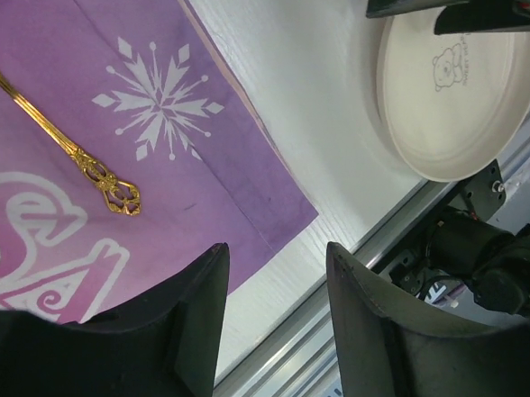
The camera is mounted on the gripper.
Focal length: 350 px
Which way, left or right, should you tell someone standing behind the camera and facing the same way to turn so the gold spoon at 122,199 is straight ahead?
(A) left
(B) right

(A)

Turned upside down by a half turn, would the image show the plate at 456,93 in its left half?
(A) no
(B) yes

(B)

